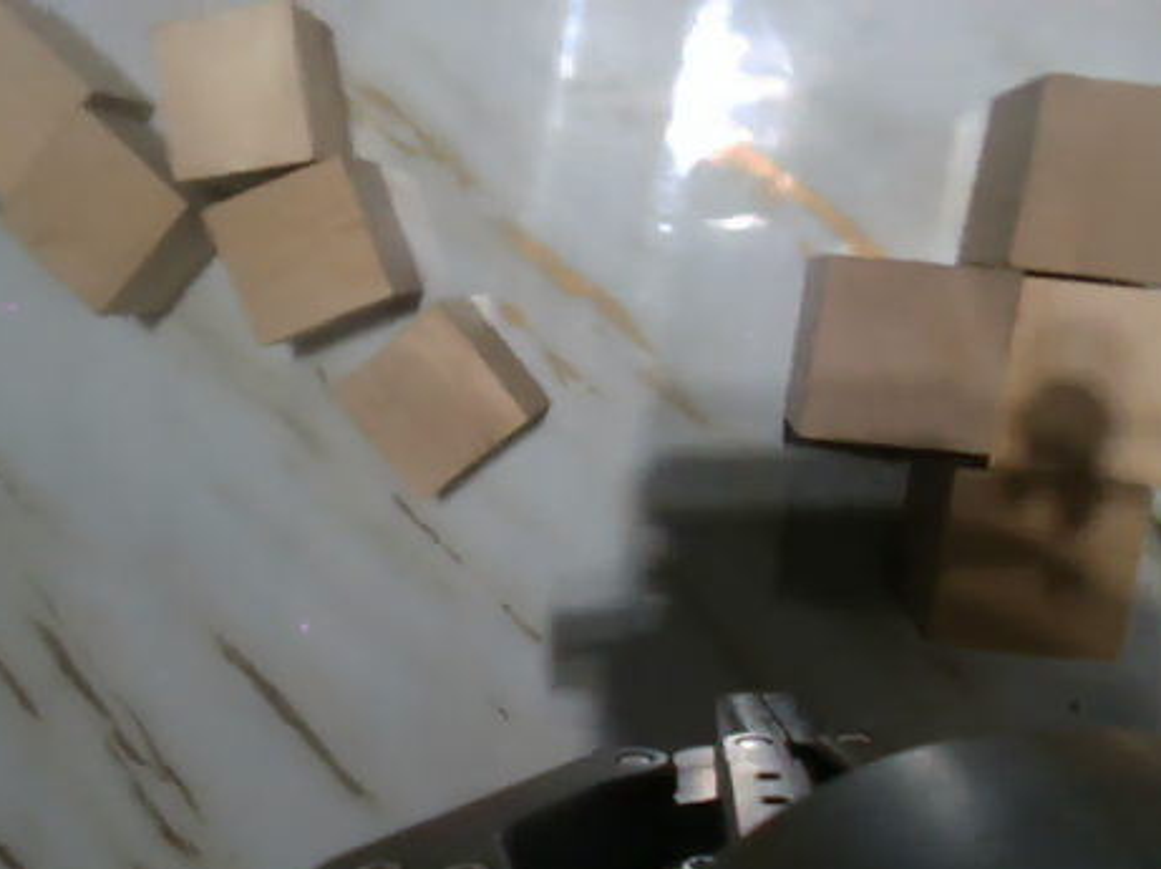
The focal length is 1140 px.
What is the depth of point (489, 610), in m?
0.439
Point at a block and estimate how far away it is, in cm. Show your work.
Position in the image: (1101, 190)
Endpoints: (1092, 276), (1118, 82)
Size in pixels = sqrt((1118 - 1092)**2 + (276 - 82)**2) = 196 px
Physical size ~ 5.5 cm
Distance = focal length * physical size / size in pixels = 1140 * 5.5 / 196 = 32.0 cm
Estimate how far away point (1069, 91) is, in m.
0.330
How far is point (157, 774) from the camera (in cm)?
46.4
